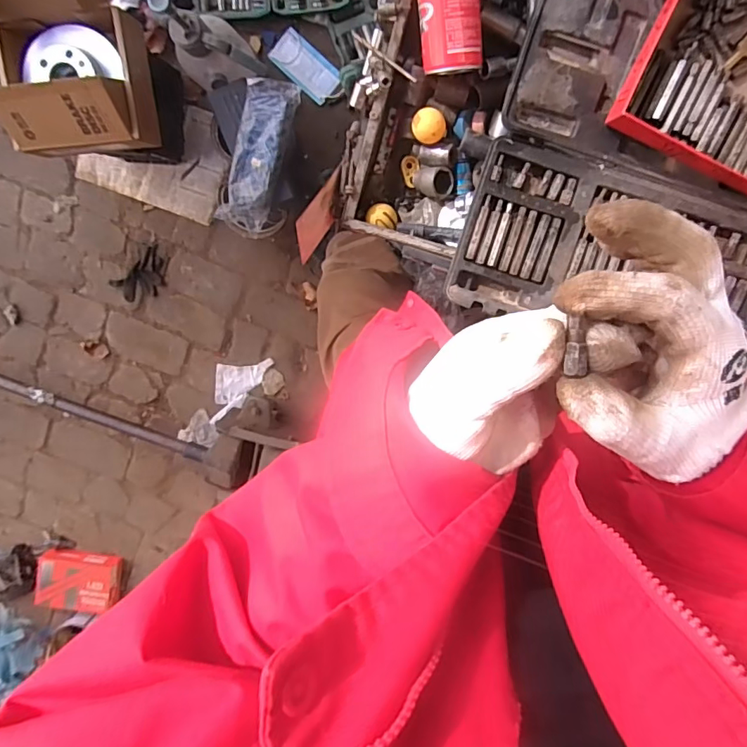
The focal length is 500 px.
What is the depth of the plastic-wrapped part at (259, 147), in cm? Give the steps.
Opposite edges: (275, 79), (248, 234)
True size ≈ 33.7 cm
Apparent size = √((275 - 248)² + (234 - 79)²) = 157 px
Depth = focal length · true size / apparent size = 500 · 33.7 / 157 = 107.3 cm
